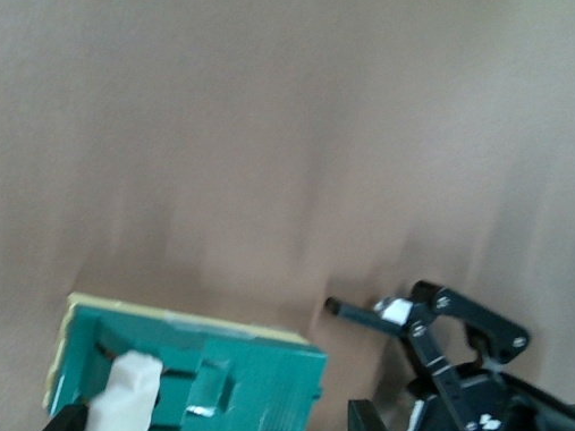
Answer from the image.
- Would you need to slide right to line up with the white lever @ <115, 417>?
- no
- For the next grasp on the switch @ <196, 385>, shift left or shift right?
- left
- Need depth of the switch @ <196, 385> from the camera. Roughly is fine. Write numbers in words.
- eighteen centimetres
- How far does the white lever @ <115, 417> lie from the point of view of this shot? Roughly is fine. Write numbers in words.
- thirteen centimetres
